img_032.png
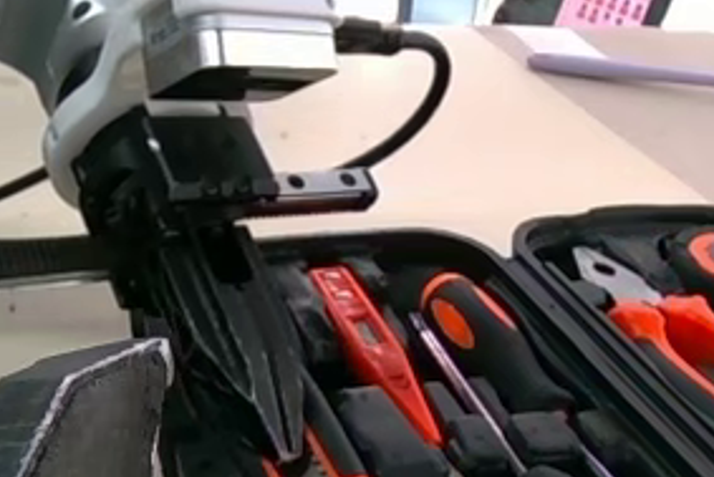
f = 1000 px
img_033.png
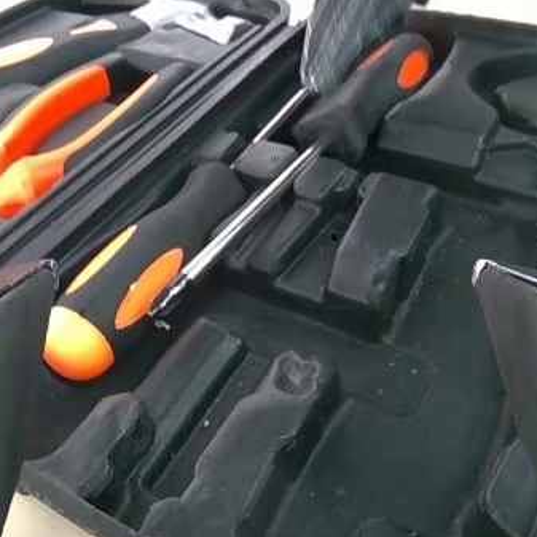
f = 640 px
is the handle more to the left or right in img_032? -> right
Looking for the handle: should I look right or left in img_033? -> left
